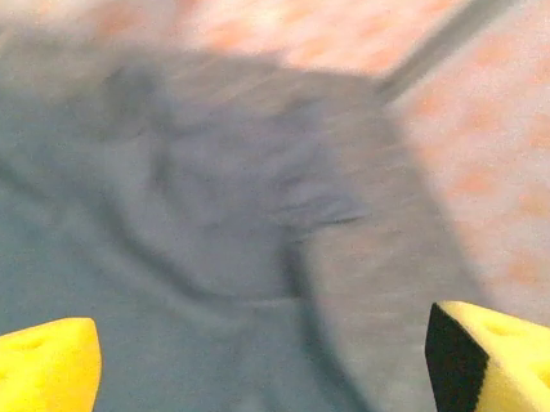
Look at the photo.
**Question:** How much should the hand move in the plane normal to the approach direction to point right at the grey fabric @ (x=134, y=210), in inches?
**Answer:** Left 4.5 inches, then down 7.1 inches.

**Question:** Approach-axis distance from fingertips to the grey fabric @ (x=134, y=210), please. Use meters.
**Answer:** 0.310 meters.

